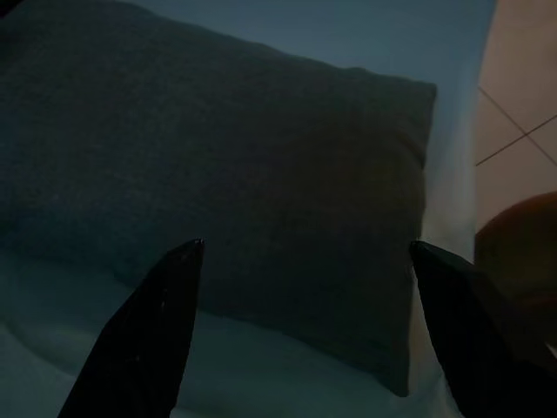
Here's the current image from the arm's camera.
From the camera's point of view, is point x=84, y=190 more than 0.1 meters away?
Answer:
yep
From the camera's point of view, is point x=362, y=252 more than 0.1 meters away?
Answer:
yep
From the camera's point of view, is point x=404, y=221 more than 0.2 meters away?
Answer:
yep
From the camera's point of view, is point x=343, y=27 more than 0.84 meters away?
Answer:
nope
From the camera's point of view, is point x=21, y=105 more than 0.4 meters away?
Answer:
nope
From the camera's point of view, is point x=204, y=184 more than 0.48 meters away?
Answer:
nope
